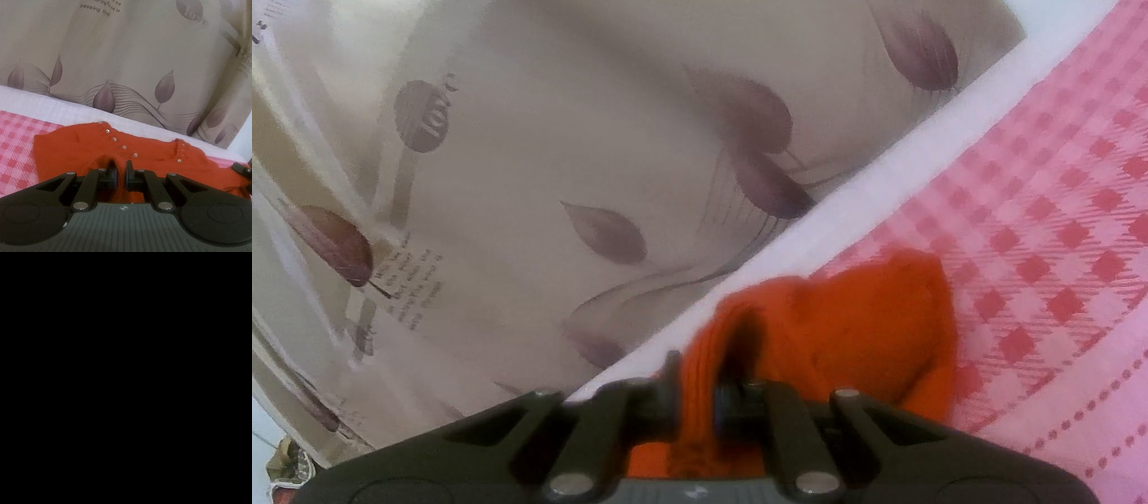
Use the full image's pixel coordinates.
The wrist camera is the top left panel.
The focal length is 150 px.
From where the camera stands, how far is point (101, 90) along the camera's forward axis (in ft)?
1.079

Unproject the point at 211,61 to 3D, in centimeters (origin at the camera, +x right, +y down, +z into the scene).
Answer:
(22.5, -17.0, 30.6)

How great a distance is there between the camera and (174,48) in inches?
11.29

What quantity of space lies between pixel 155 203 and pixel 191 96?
0.364 meters

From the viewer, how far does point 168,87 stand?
343 mm

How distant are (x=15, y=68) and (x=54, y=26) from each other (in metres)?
0.144

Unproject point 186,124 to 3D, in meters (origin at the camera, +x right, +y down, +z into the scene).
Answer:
(0.181, -0.006, 0.408)

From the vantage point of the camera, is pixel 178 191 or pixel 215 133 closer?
pixel 178 191

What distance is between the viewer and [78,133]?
232 mm

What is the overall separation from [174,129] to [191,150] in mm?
104

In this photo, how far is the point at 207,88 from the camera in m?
0.351

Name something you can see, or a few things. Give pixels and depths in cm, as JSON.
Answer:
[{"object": "orange knit garment", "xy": [79, 155], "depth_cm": 18.2}]

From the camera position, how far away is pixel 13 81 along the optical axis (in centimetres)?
27.7

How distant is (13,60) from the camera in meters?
0.248

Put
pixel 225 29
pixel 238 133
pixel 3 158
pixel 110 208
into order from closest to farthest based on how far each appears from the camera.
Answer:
pixel 110 208 < pixel 3 158 < pixel 225 29 < pixel 238 133

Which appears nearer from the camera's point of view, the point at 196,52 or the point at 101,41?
the point at 101,41

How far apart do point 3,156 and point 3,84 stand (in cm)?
25.7

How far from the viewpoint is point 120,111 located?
0.365m
